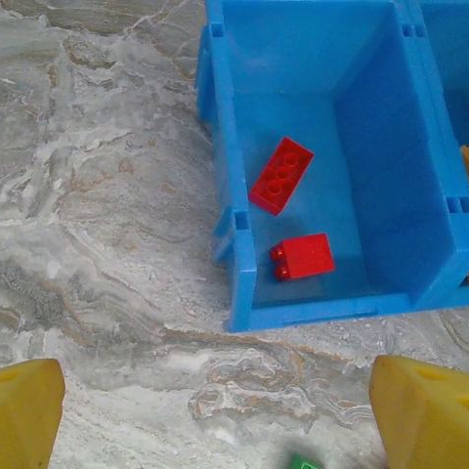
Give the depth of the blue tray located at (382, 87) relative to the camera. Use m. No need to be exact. 0.30 meters
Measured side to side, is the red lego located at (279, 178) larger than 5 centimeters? no
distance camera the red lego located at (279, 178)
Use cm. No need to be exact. 35 centimeters
